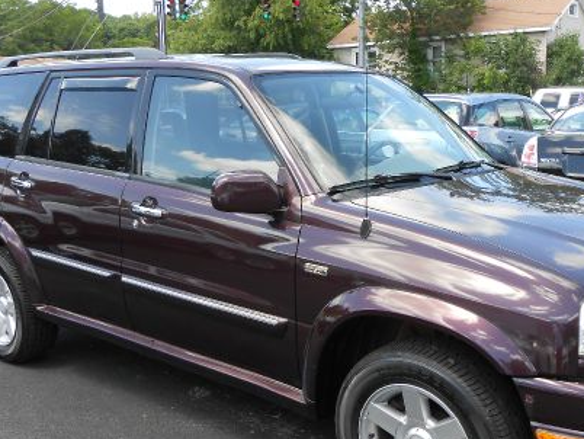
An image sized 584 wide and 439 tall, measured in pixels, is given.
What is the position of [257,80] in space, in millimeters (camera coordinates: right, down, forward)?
(-161, -660, 3599)

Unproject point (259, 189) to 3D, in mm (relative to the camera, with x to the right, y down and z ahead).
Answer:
(-134, -122, 3099)

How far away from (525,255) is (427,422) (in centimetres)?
73

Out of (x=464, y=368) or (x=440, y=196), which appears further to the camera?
(x=440, y=196)

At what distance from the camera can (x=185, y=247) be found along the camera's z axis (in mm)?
3558

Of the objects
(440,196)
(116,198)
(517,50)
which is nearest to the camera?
(440,196)

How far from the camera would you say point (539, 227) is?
292 centimetres

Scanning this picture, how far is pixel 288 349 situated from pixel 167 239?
2.85ft

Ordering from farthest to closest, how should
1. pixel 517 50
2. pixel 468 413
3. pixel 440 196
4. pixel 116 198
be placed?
pixel 517 50 > pixel 116 198 > pixel 440 196 > pixel 468 413

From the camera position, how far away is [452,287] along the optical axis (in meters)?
2.66

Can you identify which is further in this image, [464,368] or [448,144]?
[448,144]

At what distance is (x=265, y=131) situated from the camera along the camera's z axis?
3.41 meters

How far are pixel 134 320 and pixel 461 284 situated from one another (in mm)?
1973

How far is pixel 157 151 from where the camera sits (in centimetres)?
386

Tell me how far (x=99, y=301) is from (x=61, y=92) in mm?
1295

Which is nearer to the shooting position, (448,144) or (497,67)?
(448,144)

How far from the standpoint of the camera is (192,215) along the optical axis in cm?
353

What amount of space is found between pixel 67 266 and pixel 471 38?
37703 mm

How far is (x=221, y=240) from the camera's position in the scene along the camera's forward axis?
3.40 meters

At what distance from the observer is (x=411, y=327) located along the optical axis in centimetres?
292

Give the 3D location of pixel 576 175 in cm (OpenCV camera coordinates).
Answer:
(290, -45, 754)

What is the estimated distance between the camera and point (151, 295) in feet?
12.4

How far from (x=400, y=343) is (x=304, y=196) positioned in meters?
0.76
